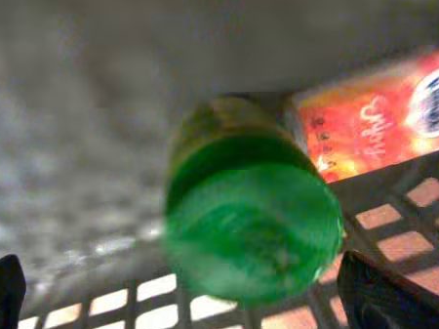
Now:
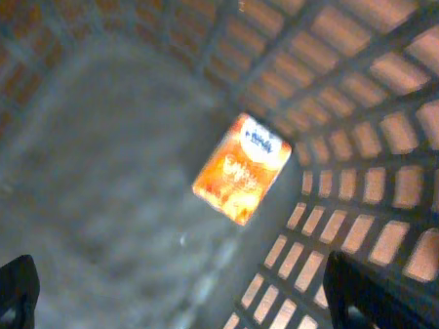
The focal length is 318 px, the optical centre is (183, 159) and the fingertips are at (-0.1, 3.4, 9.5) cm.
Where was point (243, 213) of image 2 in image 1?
[328, 174]
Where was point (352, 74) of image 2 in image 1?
out of view
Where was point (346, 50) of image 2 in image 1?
out of view
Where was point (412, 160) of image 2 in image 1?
out of view
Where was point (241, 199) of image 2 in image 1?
[346, 159]
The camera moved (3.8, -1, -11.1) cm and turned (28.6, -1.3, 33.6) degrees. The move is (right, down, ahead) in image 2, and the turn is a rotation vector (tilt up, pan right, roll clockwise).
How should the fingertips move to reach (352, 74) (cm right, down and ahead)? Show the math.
Match in image 1: out of view, so can't triangulate
Depth by eye ~ 17.1 cm
Right of the camera = (x - centre x) * depth / focal length = (352 - 183) * 17.1 / 318 = 9.1 cm
Down from the camera = (y - centre y) * depth / focal length = (74 - 159) * 17.1 / 318 = -4.6 cm
Offset = (right, down, depth) - fingertips = (9.1, -4.6, 17.1) - (-0.1, 3.4, 9.5) = (9.2, -8.0, 7.6) cm
Between the fingers? no
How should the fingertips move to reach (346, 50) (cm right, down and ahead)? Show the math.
Match in image 1: out of view, so can't triangulate
Depth by eye ~ 16.0 cm
Right of the camera = (x - centre x) * depth / focal length = (346 - 183) * 16.0 / 318 = 8.2 cm
Down from the camera = (y - centre y) * depth / focal length = (50 - 159) * 16.0 / 318 = -5.5 cm
Offset = (right, down, depth) - fingertips = (8.2, -5.5, 16.0) - (-0.1, 3.4, 9.5) = (8.3, -8.9, 6.5) cm
Between the fingers? no
